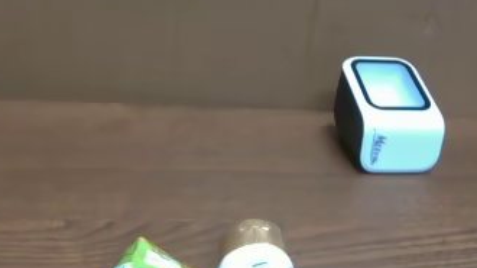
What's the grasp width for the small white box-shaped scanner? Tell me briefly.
Close to 11.2 cm.
